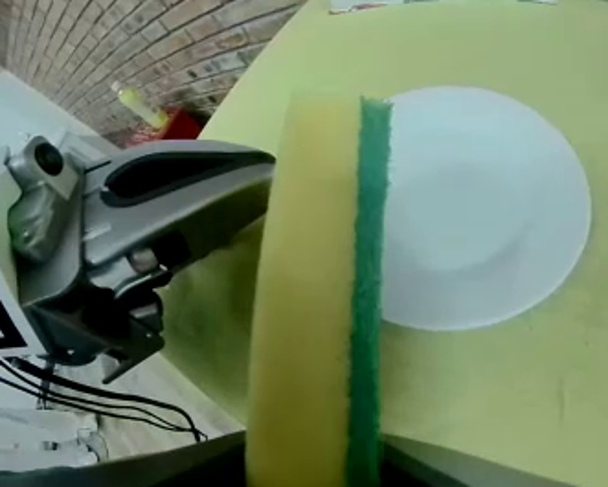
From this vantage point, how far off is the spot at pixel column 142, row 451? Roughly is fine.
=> 108 cm
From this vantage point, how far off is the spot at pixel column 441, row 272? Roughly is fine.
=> 12 cm
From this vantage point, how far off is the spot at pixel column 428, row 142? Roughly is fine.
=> 16 cm
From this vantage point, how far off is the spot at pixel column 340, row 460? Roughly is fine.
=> 6 cm
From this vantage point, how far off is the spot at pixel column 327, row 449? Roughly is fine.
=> 6 cm
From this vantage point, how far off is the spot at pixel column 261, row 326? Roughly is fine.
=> 8 cm
